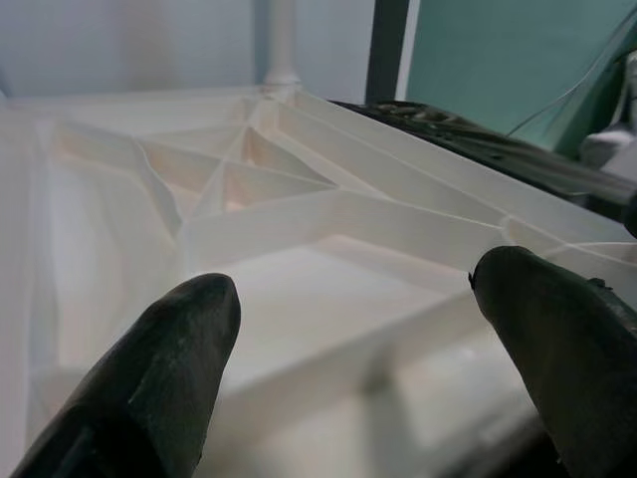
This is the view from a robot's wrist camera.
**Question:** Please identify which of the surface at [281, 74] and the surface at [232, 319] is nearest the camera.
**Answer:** Should be the surface at [232, 319].

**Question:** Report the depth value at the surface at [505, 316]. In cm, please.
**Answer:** Roughly 9.3 centimeters from the viewpoint.

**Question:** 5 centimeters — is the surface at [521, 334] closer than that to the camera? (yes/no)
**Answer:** No

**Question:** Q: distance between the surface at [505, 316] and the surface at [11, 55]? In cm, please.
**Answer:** I get 58.8 centimeters.

